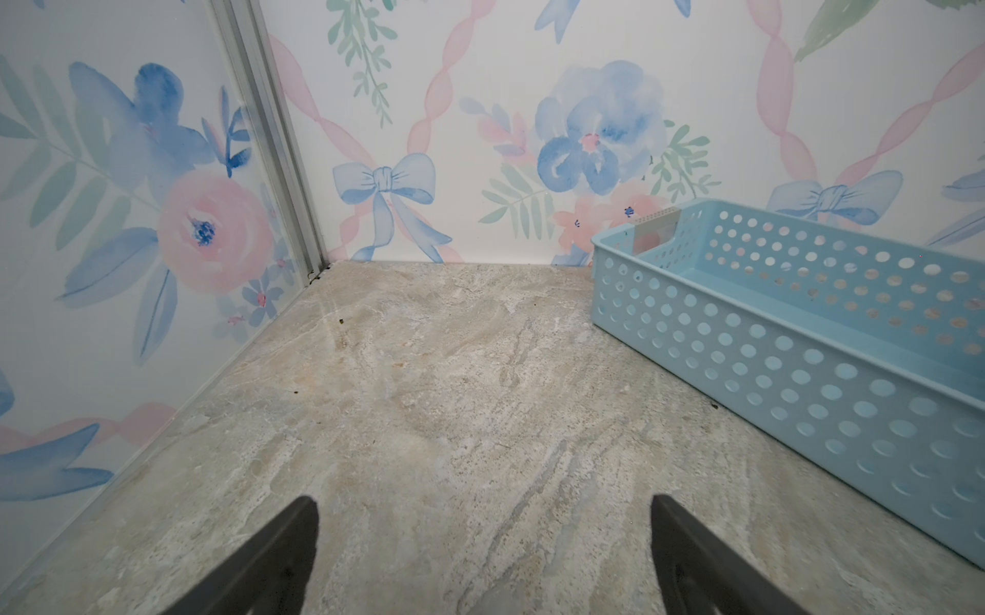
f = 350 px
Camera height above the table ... 8.3 in.
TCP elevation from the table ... 4.6 in.
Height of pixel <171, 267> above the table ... 3.1 in.
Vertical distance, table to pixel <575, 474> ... 0.0 in.
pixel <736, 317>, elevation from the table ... 2.9 in.
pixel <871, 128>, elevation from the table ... 5.6 in.
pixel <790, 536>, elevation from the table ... 0.0 in.
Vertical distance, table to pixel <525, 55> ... 8.7 in.
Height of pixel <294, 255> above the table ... 0.7 in.
